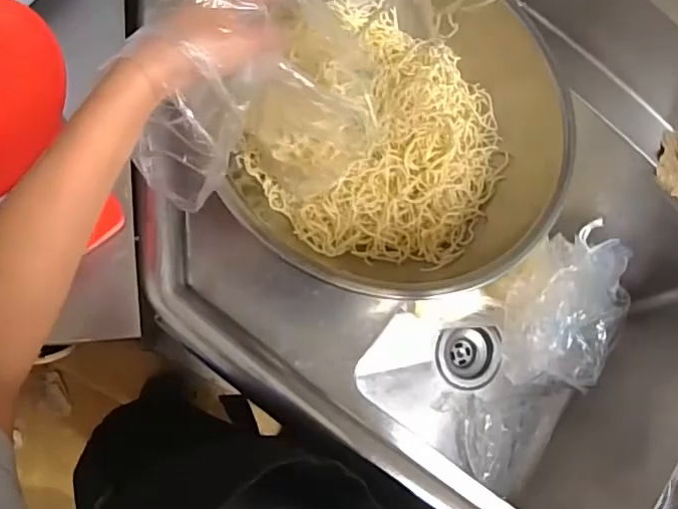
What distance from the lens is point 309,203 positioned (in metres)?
0.577

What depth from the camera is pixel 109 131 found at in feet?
0.987

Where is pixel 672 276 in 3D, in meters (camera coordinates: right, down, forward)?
(0.526, 0.051, 0.861)

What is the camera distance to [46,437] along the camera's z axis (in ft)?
4.019

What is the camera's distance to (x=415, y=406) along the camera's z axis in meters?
0.966

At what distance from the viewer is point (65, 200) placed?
0.945 ft

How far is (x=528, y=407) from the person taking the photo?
96.3 centimetres

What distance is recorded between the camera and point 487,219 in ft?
1.967

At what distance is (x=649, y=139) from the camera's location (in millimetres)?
723

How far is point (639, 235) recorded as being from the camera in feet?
2.855
